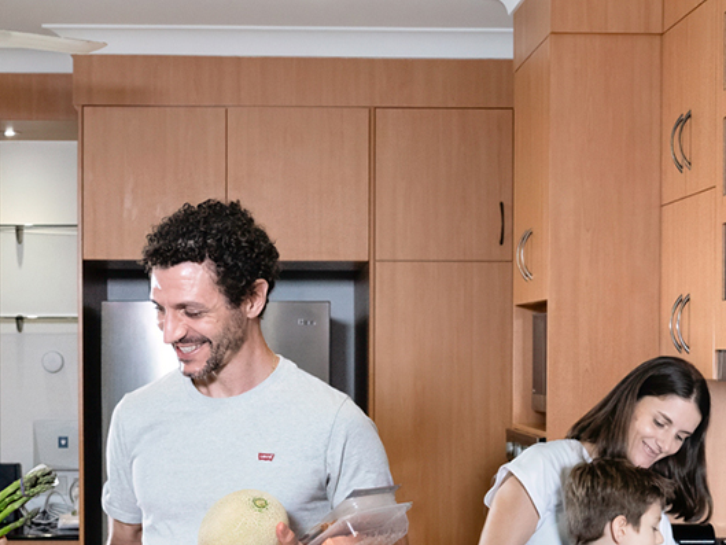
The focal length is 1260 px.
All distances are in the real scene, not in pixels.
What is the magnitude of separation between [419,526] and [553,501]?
1.74 m

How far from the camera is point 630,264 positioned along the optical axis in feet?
10.7

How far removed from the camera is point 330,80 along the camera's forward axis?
4.27 m

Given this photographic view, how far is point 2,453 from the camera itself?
4.56 metres

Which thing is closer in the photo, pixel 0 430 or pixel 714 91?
pixel 714 91

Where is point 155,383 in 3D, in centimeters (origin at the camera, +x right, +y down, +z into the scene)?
(-34, 18, 202)

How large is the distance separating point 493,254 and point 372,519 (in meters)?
2.70

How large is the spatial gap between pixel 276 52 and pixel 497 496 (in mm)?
2171

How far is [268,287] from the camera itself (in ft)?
6.36

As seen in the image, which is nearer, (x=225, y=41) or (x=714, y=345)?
(x=714, y=345)

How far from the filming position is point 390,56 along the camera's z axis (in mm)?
4308

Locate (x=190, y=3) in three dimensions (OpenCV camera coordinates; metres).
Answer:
(-0.53, -0.82, 3.86)

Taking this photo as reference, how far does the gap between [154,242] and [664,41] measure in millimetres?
1845

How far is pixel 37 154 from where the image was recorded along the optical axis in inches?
188

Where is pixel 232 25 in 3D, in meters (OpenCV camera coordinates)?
(-0.43, -0.80, 4.15)

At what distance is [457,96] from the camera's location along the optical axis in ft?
14.2

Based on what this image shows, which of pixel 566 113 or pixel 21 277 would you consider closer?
pixel 566 113

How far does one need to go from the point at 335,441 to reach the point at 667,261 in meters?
1.56

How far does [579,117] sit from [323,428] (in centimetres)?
162

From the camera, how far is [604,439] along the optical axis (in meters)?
2.60

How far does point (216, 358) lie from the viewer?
1859mm
